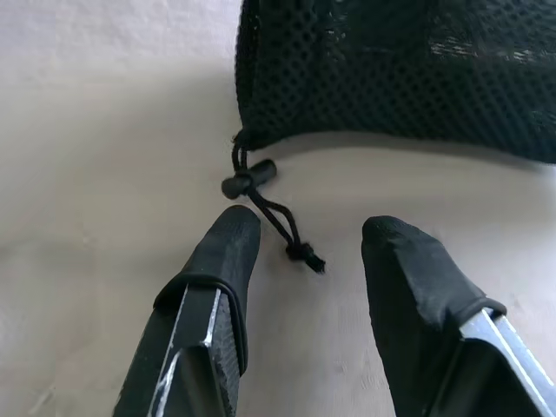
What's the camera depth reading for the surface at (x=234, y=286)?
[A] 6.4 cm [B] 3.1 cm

A

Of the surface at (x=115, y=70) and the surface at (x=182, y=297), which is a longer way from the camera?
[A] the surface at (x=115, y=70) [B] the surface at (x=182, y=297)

A

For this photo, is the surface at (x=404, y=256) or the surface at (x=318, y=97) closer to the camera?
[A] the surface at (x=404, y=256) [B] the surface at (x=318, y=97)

A

